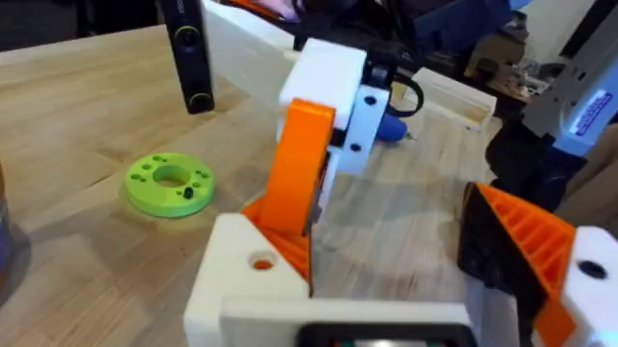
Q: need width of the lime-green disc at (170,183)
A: approx. 3.4 inches
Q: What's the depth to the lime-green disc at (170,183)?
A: approx. 15.3 inches
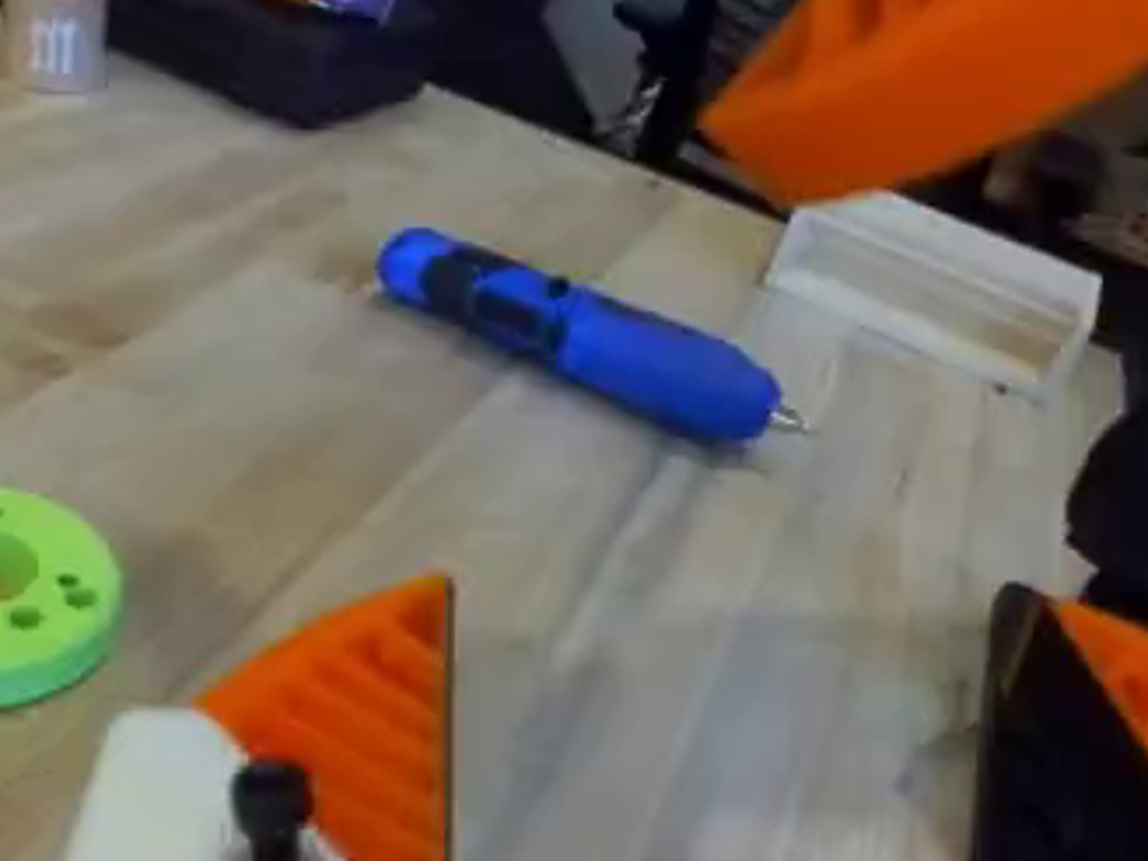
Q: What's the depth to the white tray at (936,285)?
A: approx. 30.8 inches
